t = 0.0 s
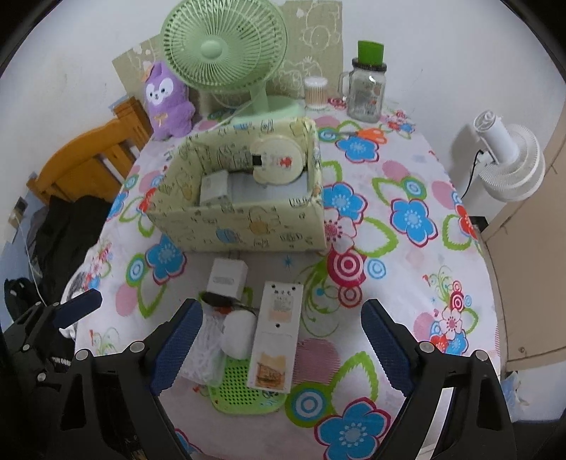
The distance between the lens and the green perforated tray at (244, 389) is 196 millimetres.
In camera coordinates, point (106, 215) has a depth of 714 millimetres.
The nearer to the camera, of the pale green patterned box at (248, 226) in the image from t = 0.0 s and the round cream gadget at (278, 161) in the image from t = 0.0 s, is the pale green patterned box.
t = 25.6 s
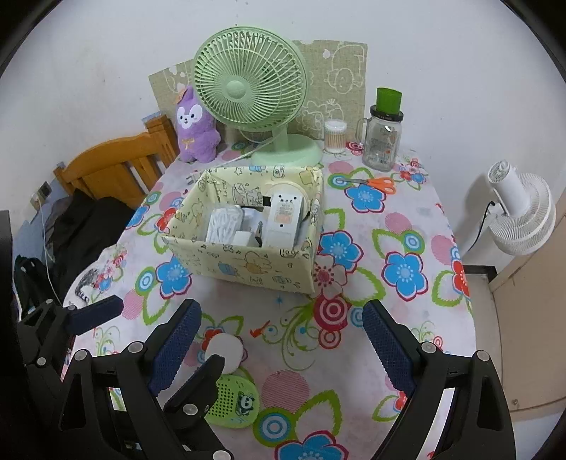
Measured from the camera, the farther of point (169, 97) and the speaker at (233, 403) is point (169, 97).
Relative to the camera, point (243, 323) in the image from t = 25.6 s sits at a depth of 278 millimetres.
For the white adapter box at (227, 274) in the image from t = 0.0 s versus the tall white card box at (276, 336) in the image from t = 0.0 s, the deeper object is the white adapter box.
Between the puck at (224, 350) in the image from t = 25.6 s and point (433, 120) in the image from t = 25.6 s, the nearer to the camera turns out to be the puck at (224, 350) in the image from t = 25.6 s.
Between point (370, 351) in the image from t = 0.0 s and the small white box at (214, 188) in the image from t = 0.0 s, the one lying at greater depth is the small white box at (214, 188) in the image from t = 0.0 s.
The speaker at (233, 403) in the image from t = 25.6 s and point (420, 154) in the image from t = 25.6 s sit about 724 millimetres from each other.
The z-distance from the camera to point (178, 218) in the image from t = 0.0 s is 215 millimetres.
